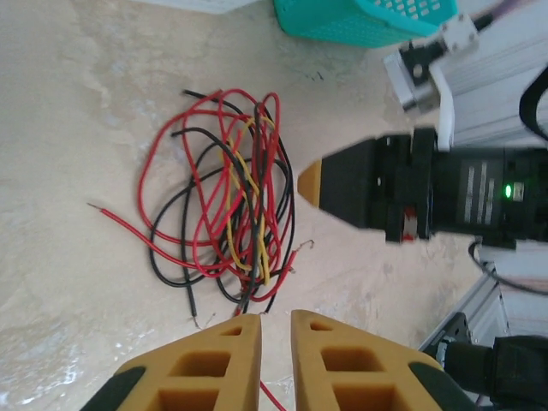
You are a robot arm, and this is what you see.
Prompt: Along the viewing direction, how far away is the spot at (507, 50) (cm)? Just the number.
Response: 60.3

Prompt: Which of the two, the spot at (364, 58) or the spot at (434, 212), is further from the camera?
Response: spot at (364, 58)

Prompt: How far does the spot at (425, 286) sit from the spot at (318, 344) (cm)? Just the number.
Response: 48.5

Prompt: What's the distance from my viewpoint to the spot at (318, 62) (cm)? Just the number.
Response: 39.6

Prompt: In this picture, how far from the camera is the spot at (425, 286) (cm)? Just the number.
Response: 49.2

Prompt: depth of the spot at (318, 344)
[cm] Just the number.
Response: 7.1

